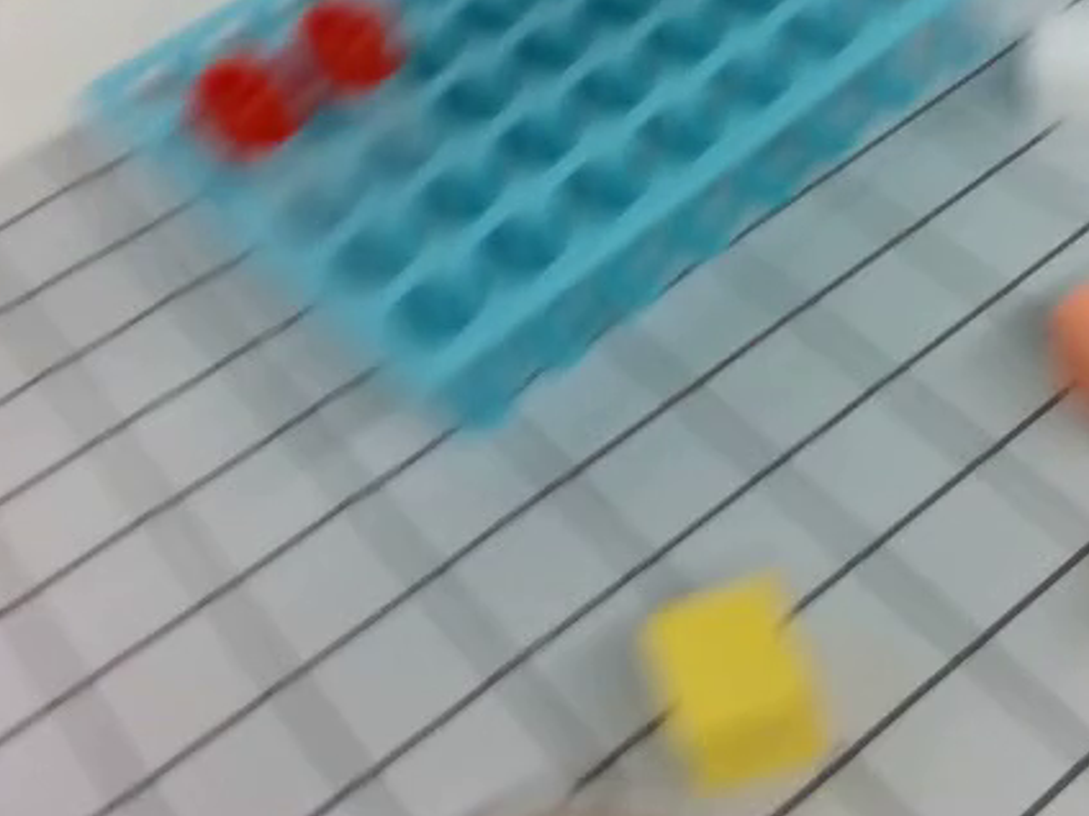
> Hey, how wide's the yellow cube seen at x=728, y=671, in mm?
36 mm
> How far back from the lens is the yellow cube seen at x=728, y=671, in mm?
374 mm
